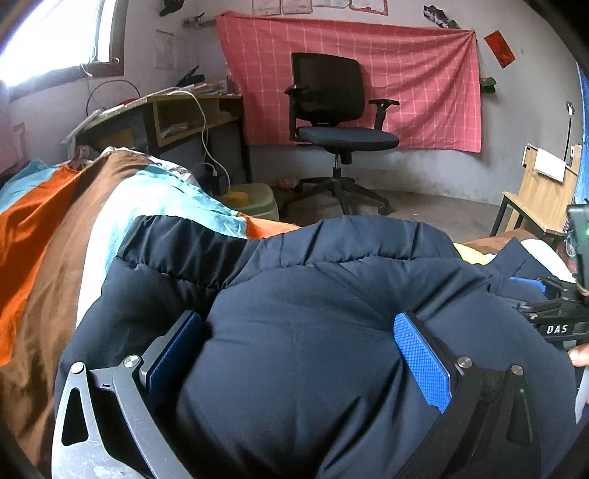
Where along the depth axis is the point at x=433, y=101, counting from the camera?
The camera is 111.8 centimetres from the point at x=433, y=101.
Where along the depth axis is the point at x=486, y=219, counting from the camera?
The camera is 128.8 centimetres from the point at x=486, y=219.
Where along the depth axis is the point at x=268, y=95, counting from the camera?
The camera is 116.0 centimetres from the point at x=268, y=95.
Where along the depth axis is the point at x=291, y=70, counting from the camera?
The camera is 106.2 centimetres from the point at x=291, y=70.
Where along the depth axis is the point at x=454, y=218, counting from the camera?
The camera is 129.1 centimetres from the point at x=454, y=218.
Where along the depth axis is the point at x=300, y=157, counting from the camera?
The camera is 148.2 centimetres from the point at x=300, y=157.
